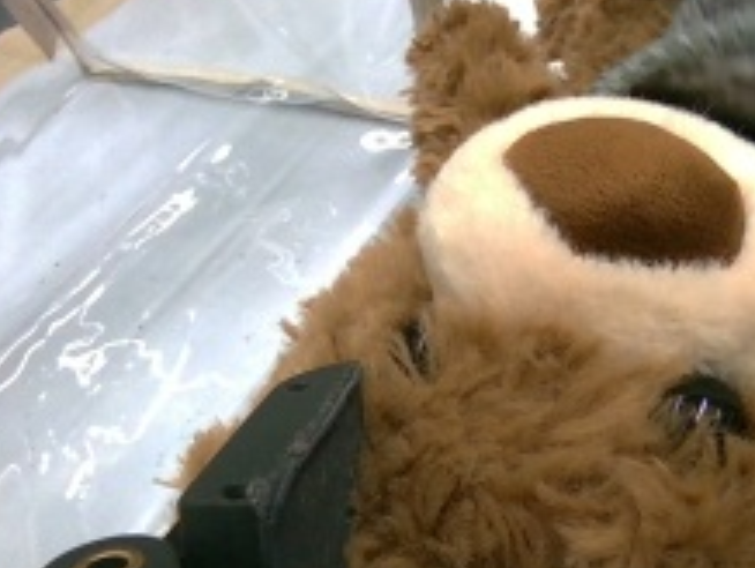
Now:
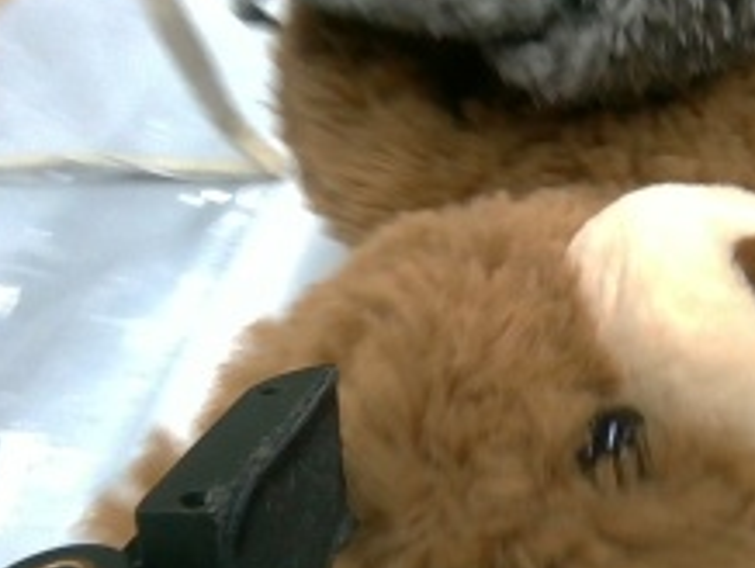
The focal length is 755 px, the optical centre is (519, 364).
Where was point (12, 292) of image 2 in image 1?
[190, 203]
